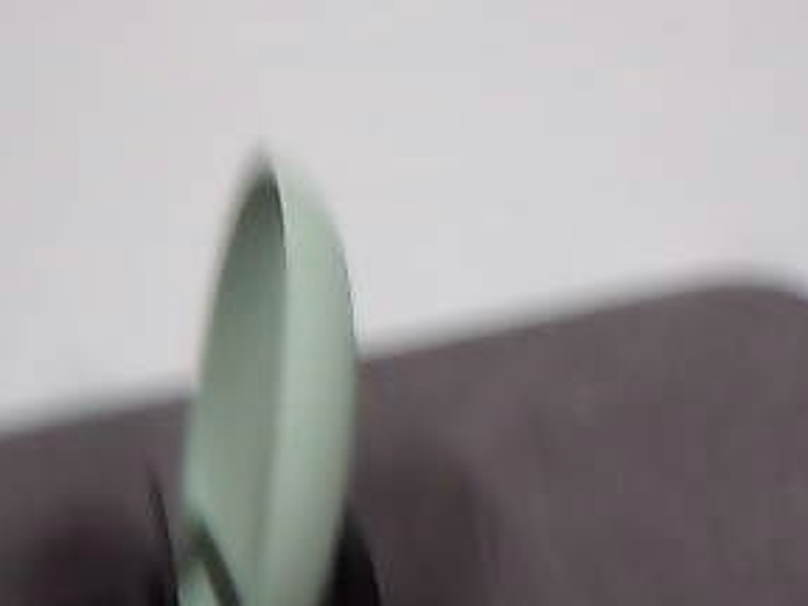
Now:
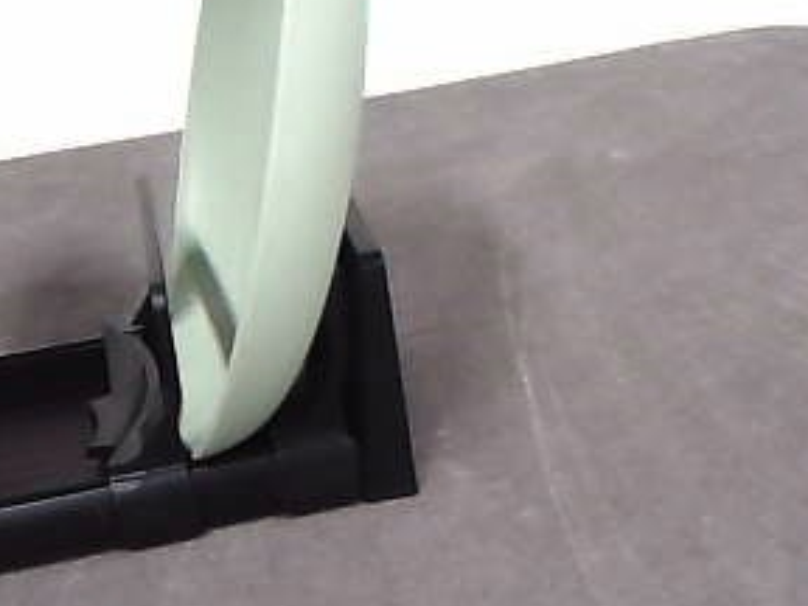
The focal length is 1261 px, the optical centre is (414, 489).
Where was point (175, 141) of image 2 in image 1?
[176, 405]
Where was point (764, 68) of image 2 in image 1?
[712, 323]
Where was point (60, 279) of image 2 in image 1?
[72, 546]
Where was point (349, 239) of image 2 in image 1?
[338, 534]
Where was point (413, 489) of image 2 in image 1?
out of view
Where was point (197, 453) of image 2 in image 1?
out of view
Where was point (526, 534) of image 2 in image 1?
out of view
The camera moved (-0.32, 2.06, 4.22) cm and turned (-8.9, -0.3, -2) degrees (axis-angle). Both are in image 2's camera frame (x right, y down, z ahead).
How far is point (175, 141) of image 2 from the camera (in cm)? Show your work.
Match in image 1: (176, 405)
Lens distortion: small
Corrected for the turn = (176, 405) rotated by (8.9, 0.3, 2) degrees = (184, 196)
Disparity in y = 196 - 141 = 55 px
Pixels from centre = 196 - 489 = -293 px
Depth = (focal length · move down - pixels from centre · move ahead) / disparity = (1261 · 2.06 - (-293) · 4.22) / 55 = (2597.66 - (-1236.46)) / 55 = 3834.12 / 55 = 69.7 cm
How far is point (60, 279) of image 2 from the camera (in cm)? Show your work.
Match in image 1: (72, 546)
Lens distortion: small
Corrected for the turn = (72, 546) rotated by (8.9, 0.3, 2) degrees = (79, 338)
Disparity in y = 338 - 279 = 59 px
Pixels from centre = 338 - 489 = -151 px
Depth = (focal length · move down - pixels from centre · move ahead) / disparity = (1261 · 2.06 - (-151) · 4.22) / 59 = (2597.66 - (-637.22)) / 59 = 3234.88 / 59 = 54.8 cm
